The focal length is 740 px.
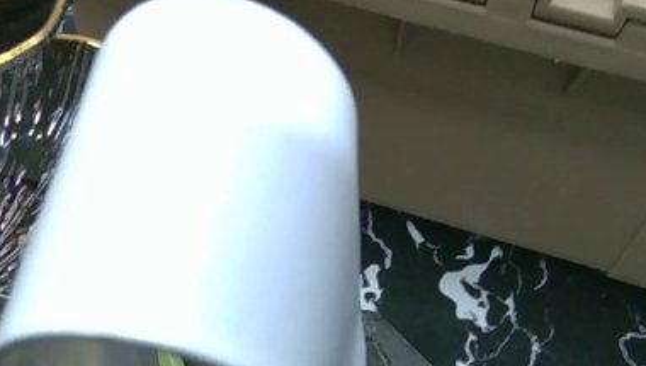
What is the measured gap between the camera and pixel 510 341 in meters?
0.384

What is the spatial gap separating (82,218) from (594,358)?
35.6cm

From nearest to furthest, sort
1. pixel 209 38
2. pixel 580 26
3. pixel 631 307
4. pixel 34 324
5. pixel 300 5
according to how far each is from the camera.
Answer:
1. pixel 34 324
2. pixel 209 38
3. pixel 580 26
4. pixel 300 5
5. pixel 631 307

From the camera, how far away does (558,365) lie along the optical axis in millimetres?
378

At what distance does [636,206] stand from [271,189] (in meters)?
0.316

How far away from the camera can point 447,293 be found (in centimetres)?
40.0

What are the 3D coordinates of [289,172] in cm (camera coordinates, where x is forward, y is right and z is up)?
(9.1, -0.4, 0.1)

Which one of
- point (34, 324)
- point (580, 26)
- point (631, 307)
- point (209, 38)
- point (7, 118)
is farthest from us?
point (631, 307)

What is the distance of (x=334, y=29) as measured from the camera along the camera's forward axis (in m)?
0.333

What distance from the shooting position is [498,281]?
0.408 meters

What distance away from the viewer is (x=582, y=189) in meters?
0.365

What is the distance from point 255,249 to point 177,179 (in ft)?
0.039

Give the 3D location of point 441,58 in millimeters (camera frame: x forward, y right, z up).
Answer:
(329, 51, 53)

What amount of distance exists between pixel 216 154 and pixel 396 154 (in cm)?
30.3

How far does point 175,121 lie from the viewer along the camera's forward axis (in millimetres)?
88

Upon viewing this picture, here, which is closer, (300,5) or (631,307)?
(300,5)

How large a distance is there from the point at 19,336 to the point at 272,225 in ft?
0.100

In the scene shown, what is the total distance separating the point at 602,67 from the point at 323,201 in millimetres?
225

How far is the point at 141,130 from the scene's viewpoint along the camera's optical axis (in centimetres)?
8.8

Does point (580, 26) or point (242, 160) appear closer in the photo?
point (242, 160)

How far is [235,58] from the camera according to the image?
3.75 inches

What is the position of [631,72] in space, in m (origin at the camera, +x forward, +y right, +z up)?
(0.286, 0.115, 0.041)

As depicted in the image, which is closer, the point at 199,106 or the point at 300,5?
the point at 199,106
